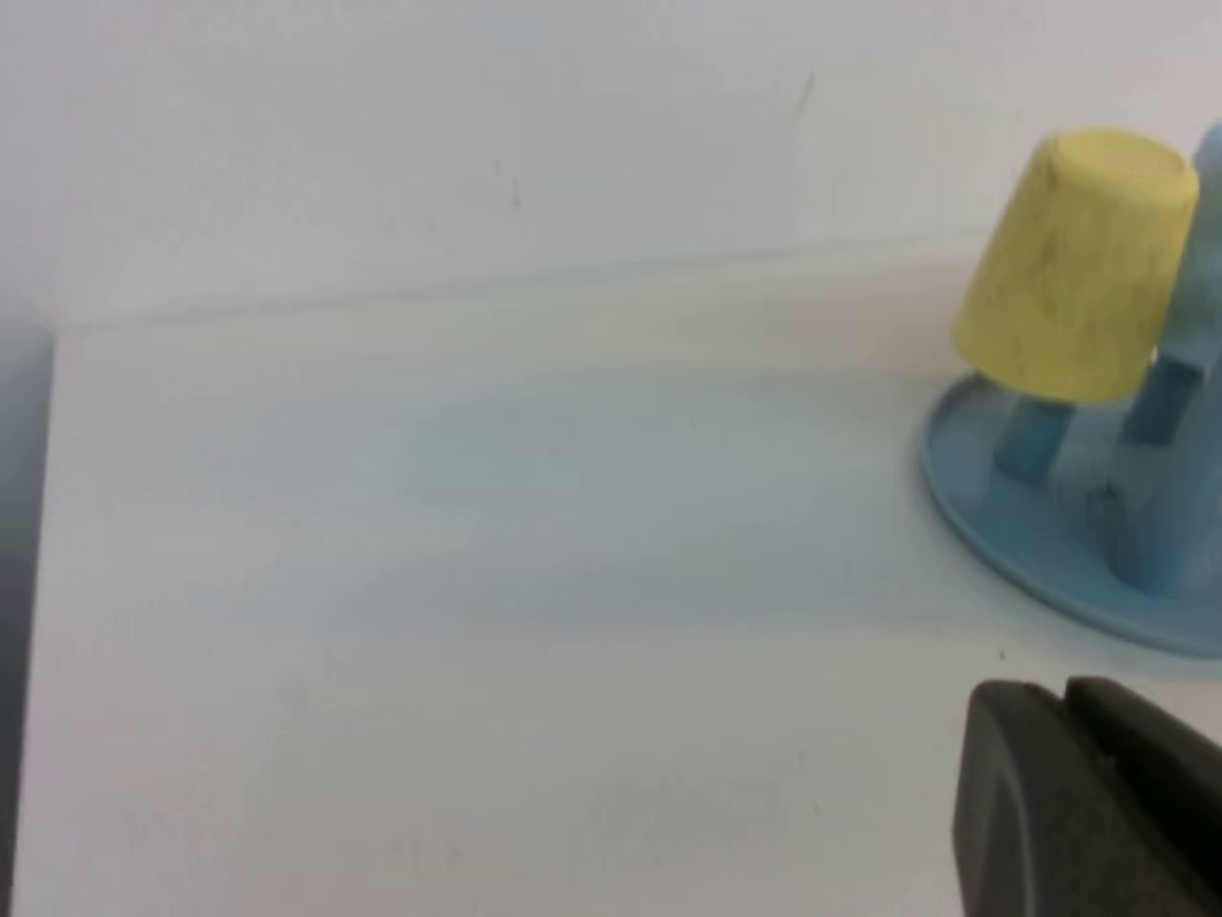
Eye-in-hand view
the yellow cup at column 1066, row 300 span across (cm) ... 6.5
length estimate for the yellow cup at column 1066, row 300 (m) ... 0.099
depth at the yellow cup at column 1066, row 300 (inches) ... 16.4
